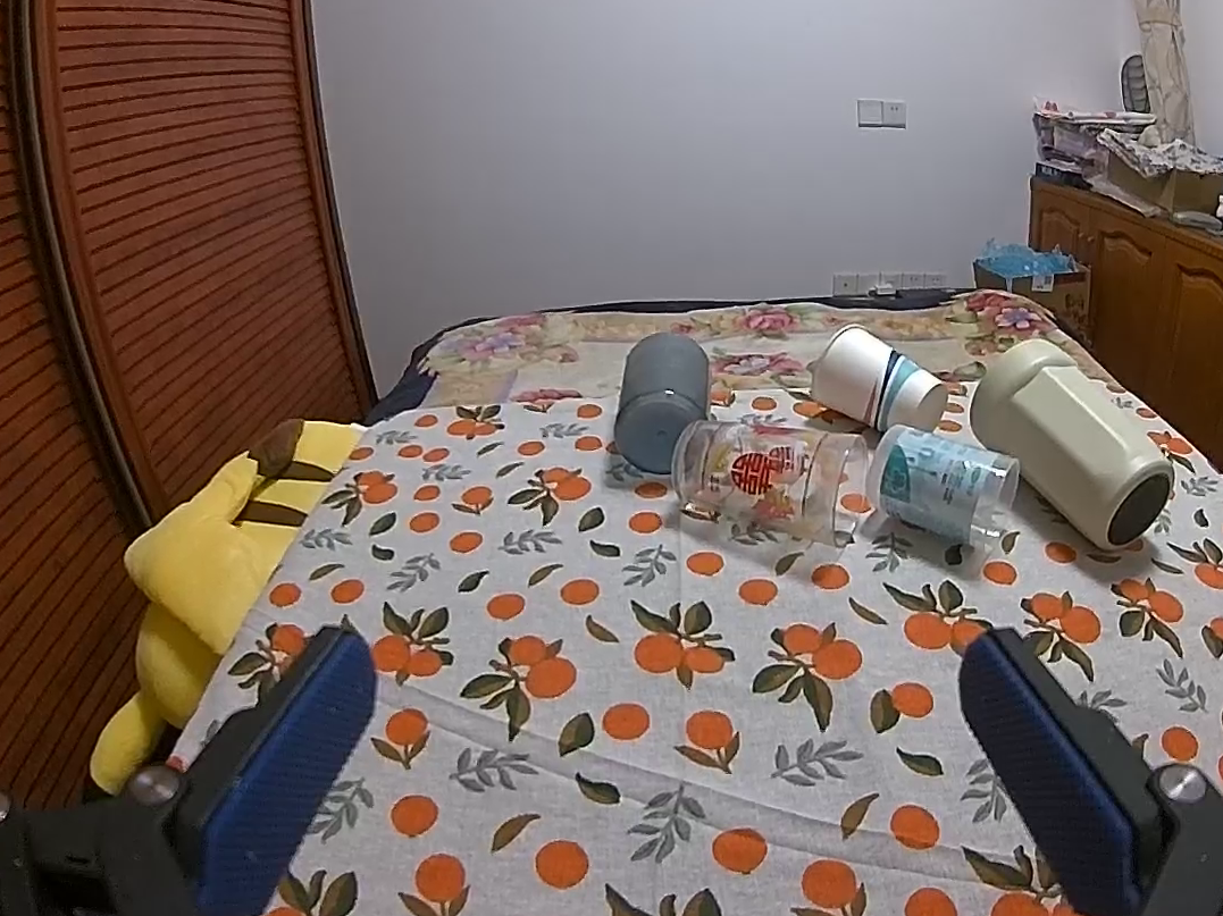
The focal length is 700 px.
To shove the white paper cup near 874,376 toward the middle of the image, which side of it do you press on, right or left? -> right
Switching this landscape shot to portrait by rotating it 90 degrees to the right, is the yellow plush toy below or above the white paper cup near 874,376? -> above
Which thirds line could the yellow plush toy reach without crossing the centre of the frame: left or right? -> left
